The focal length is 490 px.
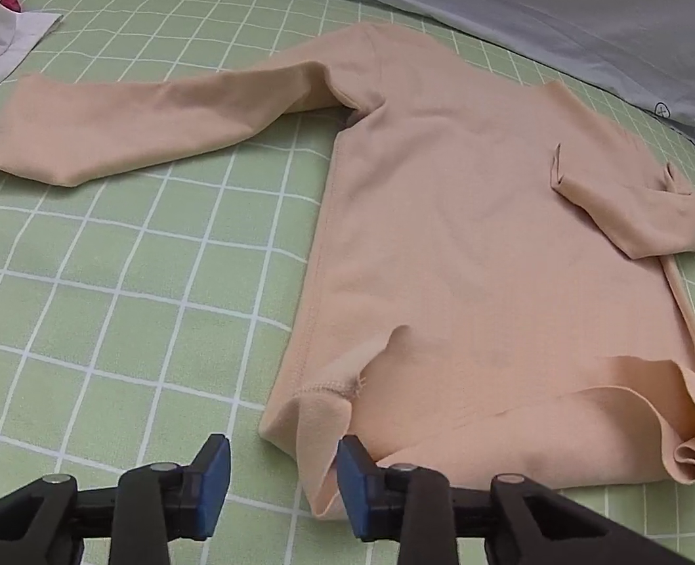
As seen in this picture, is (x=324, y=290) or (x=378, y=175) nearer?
(x=324, y=290)

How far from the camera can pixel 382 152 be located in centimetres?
34.1

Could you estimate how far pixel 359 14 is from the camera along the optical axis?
50.6cm

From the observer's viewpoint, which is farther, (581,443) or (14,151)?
(14,151)

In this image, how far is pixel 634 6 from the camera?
0.505 m

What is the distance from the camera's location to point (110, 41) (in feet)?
1.267

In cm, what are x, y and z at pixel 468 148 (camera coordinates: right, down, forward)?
(10.3, -11.3, 39.5)

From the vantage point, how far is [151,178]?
302mm

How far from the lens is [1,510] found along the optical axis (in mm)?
67

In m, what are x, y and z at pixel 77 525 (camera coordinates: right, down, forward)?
(-0.052, 0.047, 0.077)

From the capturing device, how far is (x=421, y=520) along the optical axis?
0.257ft

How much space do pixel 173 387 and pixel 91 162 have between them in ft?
0.543

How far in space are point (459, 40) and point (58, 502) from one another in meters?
0.600

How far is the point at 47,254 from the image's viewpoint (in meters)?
0.251

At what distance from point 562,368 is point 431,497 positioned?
241mm

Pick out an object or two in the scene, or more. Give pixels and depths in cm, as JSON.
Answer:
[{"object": "peach long-sleeved shirt", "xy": [468, 261], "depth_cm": 32.2}, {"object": "bed", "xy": [21, 313], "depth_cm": 22.7}]

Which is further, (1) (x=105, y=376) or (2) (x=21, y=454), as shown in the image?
(1) (x=105, y=376)

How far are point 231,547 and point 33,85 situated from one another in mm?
349
